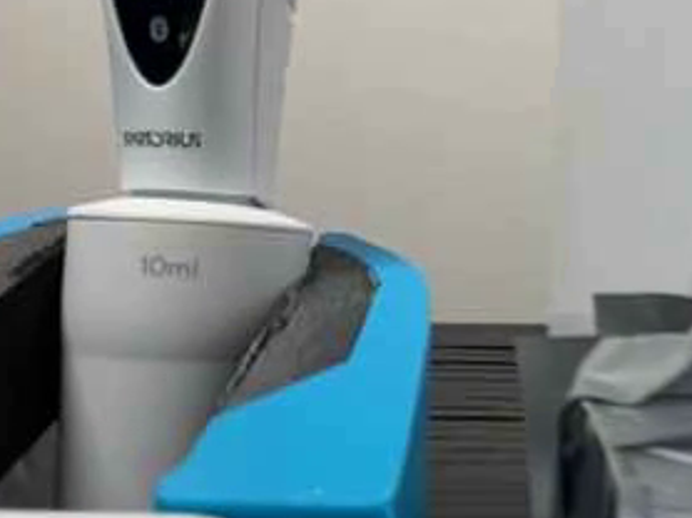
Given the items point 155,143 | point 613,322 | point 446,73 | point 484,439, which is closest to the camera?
point 155,143

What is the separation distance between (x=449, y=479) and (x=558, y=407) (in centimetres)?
21.5

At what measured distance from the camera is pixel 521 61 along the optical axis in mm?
937

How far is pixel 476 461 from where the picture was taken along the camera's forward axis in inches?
20.98

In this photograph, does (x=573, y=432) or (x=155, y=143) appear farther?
(x=573, y=432)

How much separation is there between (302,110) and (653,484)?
0.786 meters

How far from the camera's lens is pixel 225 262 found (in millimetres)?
119

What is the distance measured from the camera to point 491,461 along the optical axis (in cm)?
53.2

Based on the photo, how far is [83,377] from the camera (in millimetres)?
123

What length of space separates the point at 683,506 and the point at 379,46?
0.782m

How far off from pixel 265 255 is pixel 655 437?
155 millimetres

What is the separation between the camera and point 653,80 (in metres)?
0.415

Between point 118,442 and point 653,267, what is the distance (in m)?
0.331

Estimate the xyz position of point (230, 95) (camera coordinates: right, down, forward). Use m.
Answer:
(-0.013, -0.018, 0.123)

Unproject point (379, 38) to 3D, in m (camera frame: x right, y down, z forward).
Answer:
(0.028, -0.196, 0.958)

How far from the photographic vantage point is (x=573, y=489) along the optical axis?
0.266m

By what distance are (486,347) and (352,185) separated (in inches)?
12.67

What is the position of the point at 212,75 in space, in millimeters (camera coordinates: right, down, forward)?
(-15, -20, 123)

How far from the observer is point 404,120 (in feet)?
3.161

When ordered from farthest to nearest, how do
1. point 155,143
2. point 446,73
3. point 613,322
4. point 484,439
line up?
point 446,73, point 484,439, point 613,322, point 155,143

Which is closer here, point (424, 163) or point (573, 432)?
point (573, 432)

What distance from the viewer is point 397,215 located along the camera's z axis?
976 mm

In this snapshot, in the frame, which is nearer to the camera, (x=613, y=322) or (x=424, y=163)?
(x=613, y=322)
